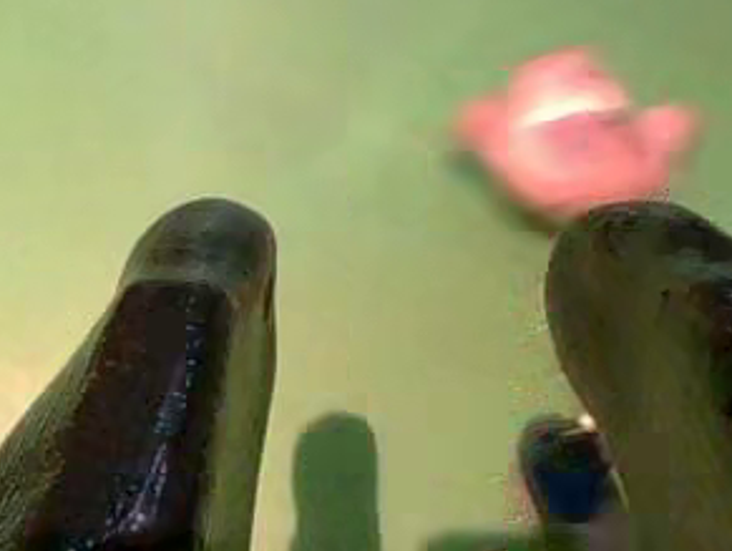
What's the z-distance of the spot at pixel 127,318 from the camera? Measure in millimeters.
75 mm.
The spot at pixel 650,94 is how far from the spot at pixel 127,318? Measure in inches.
7.2 in.
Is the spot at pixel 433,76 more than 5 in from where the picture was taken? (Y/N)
Y.
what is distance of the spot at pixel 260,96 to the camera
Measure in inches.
8.5 in.
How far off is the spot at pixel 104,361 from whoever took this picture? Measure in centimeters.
7.1 cm.
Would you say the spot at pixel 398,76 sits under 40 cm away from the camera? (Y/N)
Y.
